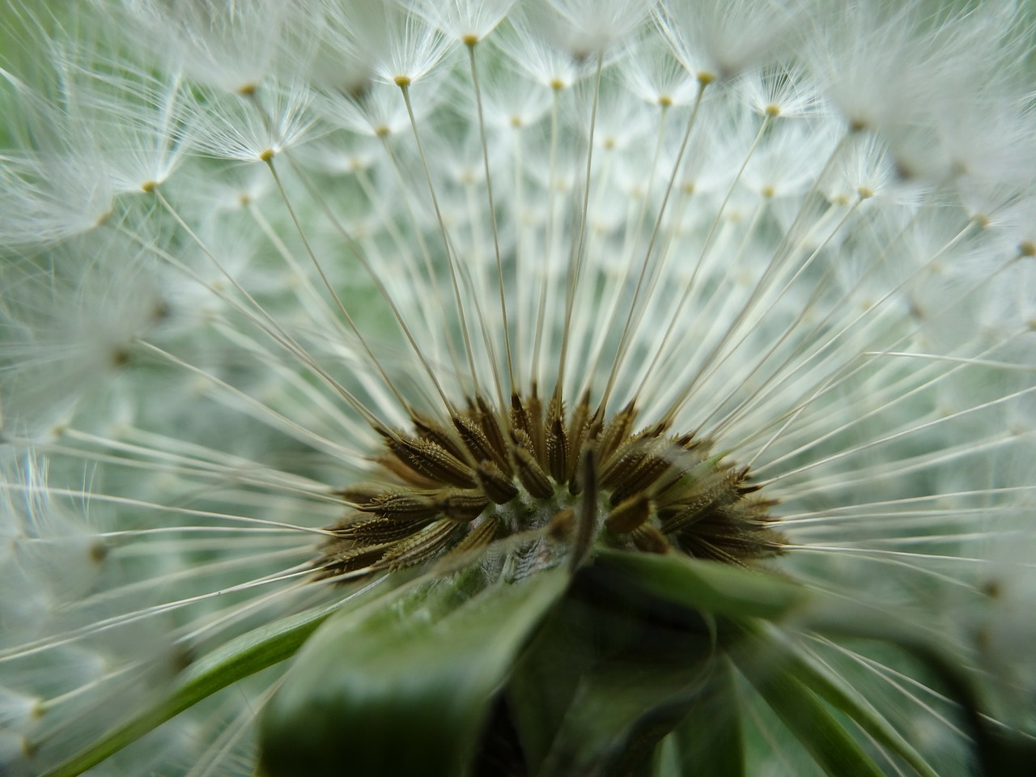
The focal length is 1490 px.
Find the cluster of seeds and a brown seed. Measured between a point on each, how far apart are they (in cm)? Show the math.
Cluster of seeds: pixel (548, 490), depth ~ 5.2 cm
Brown seed: pixel (434, 461), depth ~ 5.4 cm
Offset in the image plane ~ 0.4 cm
Depth offset = 5.4 - 5.2 = 0.2 cm
Distance = sqrt(offset in the image plane**2 + depth offset**2) = sqrt(0.4**2 + 0.2**2) = 0.4 cm
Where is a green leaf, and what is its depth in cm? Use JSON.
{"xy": [706, 584], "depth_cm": 4.5}
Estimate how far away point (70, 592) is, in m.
0.054
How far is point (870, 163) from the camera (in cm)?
5.7
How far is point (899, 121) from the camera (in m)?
0.054
